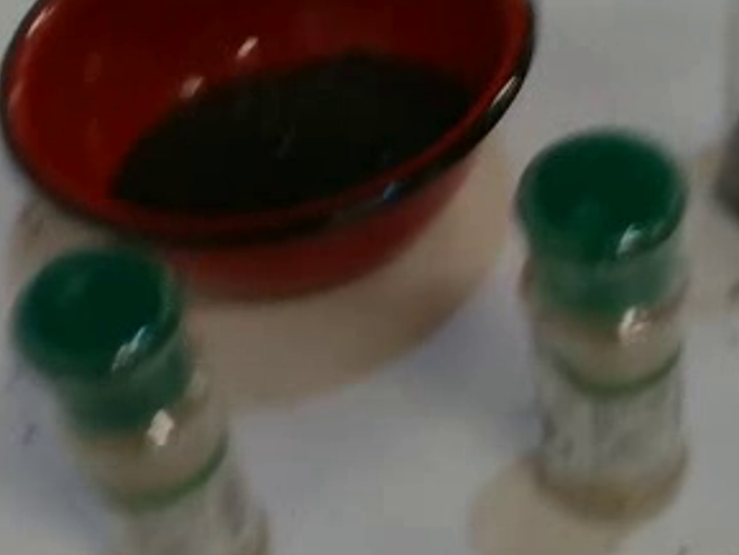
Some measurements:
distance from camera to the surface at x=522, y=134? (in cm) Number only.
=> 49.3
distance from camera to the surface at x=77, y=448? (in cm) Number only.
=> 33.6
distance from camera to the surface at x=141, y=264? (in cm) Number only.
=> 32.7
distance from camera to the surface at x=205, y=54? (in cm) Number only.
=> 51.9
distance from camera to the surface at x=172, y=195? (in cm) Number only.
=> 47.8
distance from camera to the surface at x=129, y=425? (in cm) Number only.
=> 32.6
